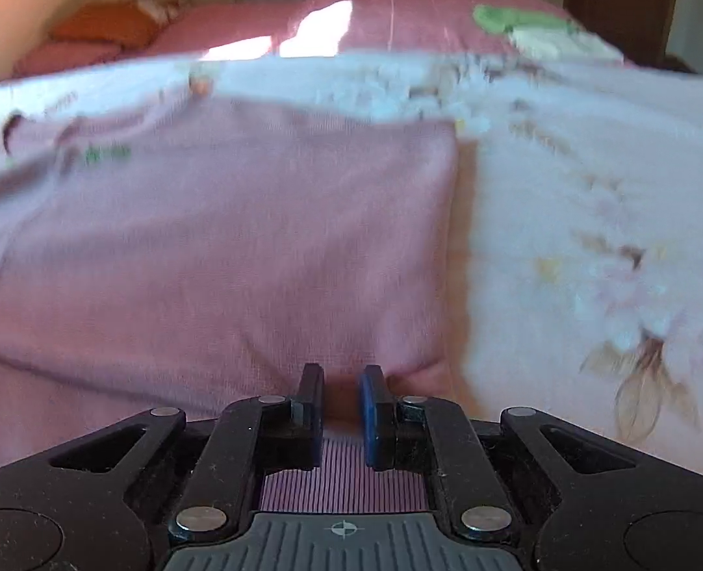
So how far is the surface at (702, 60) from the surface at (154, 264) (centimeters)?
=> 332.2
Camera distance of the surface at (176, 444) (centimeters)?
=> 8.0
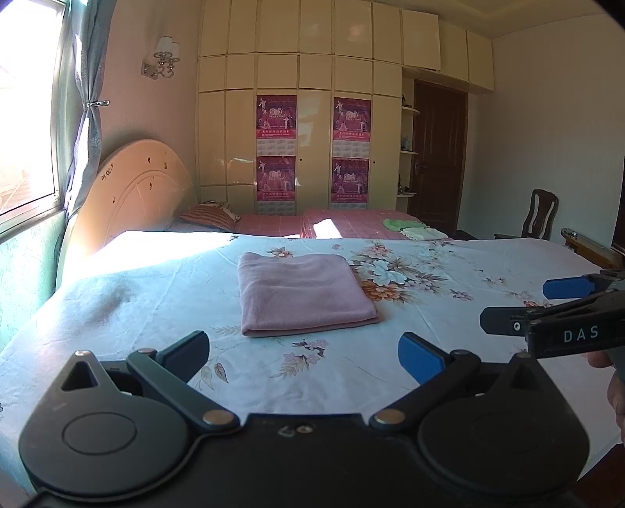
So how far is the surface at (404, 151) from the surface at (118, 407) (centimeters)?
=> 327.4
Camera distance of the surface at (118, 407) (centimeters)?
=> 5.5
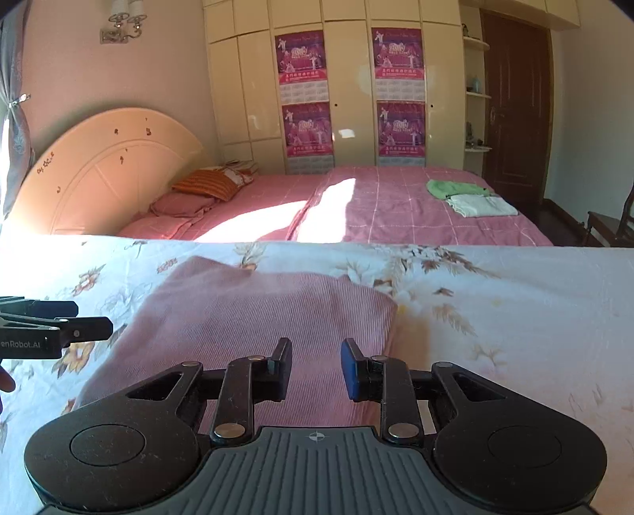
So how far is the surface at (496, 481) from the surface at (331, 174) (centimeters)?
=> 178.7
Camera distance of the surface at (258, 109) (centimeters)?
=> 209.7
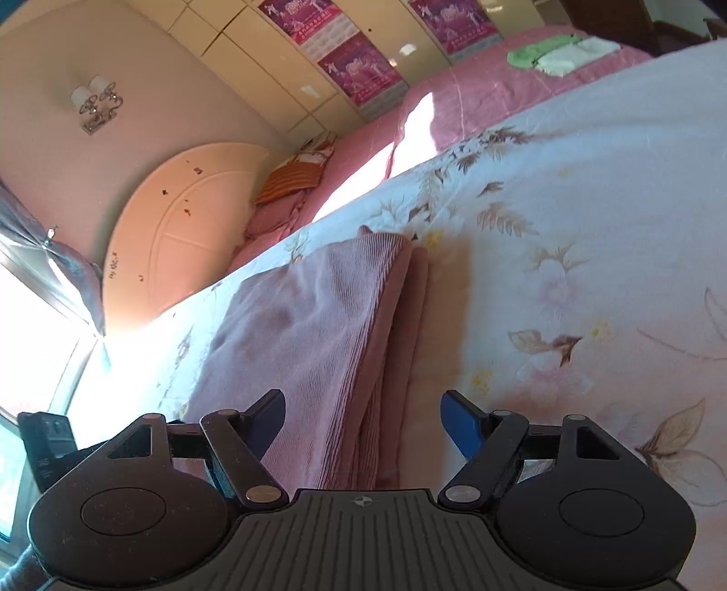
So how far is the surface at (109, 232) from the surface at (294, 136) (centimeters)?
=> 159.9
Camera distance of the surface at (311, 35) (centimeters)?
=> 163.5
